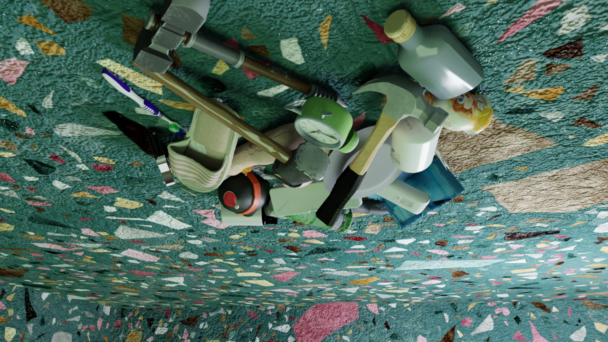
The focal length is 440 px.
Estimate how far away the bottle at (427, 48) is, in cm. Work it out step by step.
Edges: (390, 14), (468, 91)
Real span across the view ≈ 14.2 cm
Span in the image = √((468 - 390)² + (91 - 14)²) = 110 px
Depth = focal length · real span / span in the image = 440 · 14.2 / 110 = 56.8 cm
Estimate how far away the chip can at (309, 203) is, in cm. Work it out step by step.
Edges: (269, 193), (352, 213)
Real span across the view ≈ 20.9 cm
Span in the image = √((352 - 269)² + (213 - 193)²) = 85 px
Depth = focal length · real span / span in the image = 440 · 20.9 / 85 = 108.2 cm
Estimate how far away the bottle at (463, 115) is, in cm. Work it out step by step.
Edges: (428, 103), (491, 103)
Real span across the view ≈ 9.5 cm
Span in the image = 491 - 428 = 63 px
Depth = focal length · real span / span in the image = 440 · 9.5 / 63 = 66.3 cm
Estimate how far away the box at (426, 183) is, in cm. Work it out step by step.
Edges: (387, 209), (451, 172)
Real span across the view ≈ 16.3 cm
Span in the image = √((451 - 387)² + (209 - 172)²) = 74 px
Depth = focal length · real span / span in the image = 440 · 16.3 / 74 = 96.9 cm
